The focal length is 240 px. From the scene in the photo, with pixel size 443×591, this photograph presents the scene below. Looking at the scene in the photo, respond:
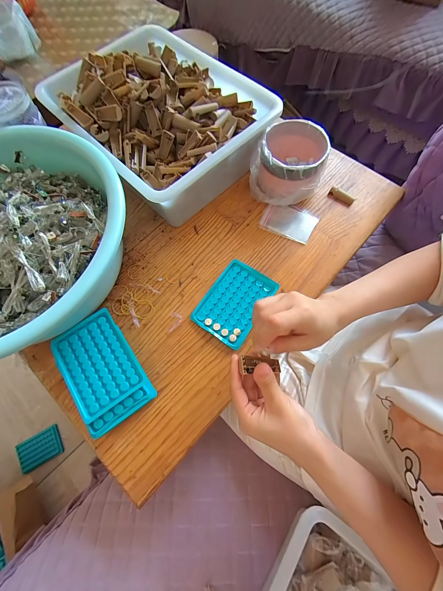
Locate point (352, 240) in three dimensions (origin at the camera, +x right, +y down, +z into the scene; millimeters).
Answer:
(238, -100, 442)

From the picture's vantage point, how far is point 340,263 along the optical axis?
0.43 meters

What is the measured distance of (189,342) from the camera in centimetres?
39.0

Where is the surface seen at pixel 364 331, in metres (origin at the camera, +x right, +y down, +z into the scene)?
(0.215, 0.054, 0.366)

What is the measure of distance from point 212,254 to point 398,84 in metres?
0.89

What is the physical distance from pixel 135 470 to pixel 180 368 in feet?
0.47

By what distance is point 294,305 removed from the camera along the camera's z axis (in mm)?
254

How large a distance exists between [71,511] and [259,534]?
0.32m

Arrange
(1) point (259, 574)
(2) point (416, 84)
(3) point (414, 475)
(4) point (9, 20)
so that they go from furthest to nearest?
(2) point (416, 84), (4) point (9, 20), (1) point (259, 574), (3) point (414, 475)

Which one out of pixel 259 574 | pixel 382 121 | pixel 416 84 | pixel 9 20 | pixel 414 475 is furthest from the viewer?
pixel 382 121

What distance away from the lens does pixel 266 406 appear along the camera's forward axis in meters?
0.25

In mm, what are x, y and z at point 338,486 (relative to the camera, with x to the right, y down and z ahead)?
(110, 180, 228)

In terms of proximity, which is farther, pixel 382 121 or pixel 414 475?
pixel 382 121

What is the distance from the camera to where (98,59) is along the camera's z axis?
1.465 ft

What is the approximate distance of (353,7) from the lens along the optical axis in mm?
812

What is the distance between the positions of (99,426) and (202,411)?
0.461 feet

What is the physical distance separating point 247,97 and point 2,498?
3.632 ft

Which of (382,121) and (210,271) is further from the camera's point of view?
(382,121)

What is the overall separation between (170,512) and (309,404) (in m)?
0.28

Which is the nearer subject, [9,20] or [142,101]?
[142,101]

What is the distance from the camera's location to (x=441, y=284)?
299 mm

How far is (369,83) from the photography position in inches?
34.23

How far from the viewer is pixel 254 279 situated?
0.42 meters
